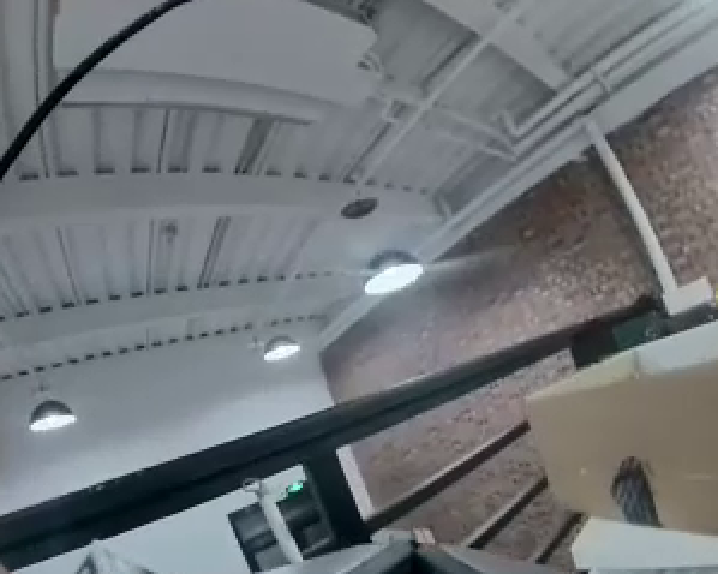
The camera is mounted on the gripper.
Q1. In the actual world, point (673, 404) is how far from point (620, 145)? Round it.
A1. Around 3.2 m.

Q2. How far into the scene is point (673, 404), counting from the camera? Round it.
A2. Around 0.2 m.

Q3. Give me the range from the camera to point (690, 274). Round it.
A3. Around 2.1 m.

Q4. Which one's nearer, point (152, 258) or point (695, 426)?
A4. Point (695, 426).

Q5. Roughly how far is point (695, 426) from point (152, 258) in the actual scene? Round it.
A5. Around 3.7 m.

